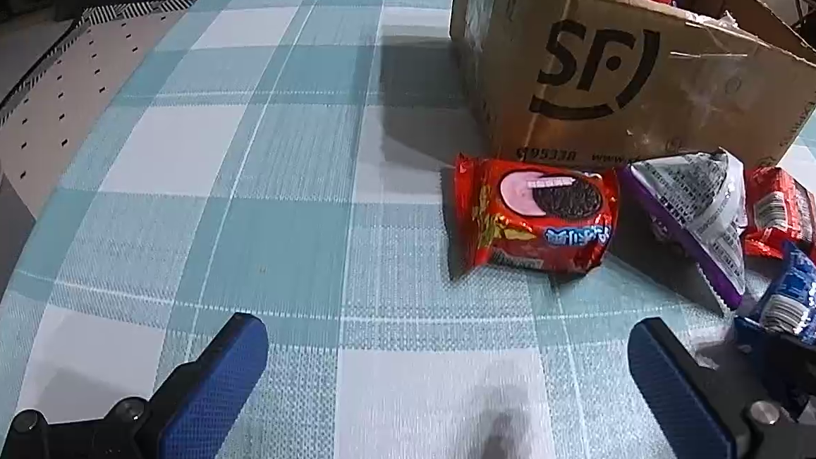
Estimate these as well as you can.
distance from camera to the red Oreo packet located at (535, 216)? A rough figure will do. Write numbers in words.
Answer:
Twenty-one centimetres.
Would the red Oreo packet located at (535, 216) go between two walls 3 centimetres apart? Yes or no?
Answer:
No.
Let me know the length of the red Oreo packet located at (535, 216). A rough figure will do. Write numbers in words.
Answer:
Eight centimetres.
Depth to the cardboard box located at (574, 76), please. A rough figure will do. Write numbers in words.
Answer:
Twenty-one centimetres.
